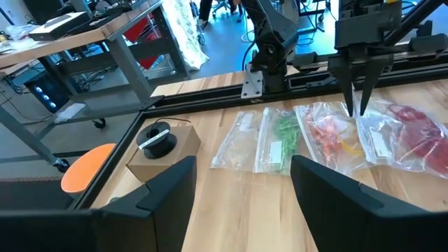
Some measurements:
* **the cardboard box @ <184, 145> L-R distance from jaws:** 3 inches to the left
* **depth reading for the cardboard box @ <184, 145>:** 17 inches
